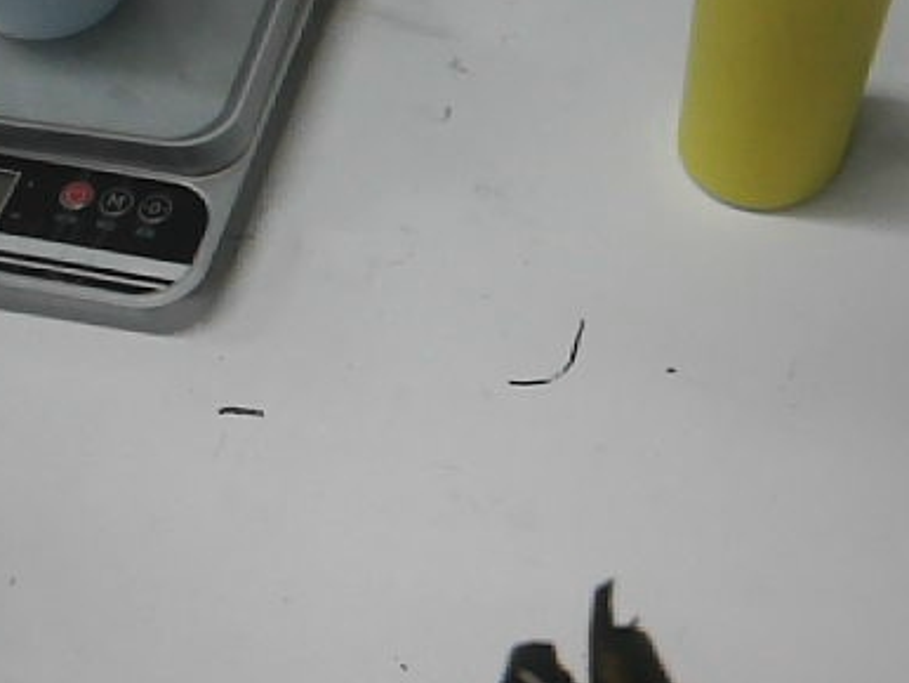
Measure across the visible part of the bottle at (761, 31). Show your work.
Physical size ≈ 5.7 cm
Opposite edges: (694, 24), (874, 45)
Size in the image = √((874 - 694)² + (45 - 24)²) = 181 px
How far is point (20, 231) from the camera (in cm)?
40.6
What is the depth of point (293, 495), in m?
0.380
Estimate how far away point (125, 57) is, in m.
0.422
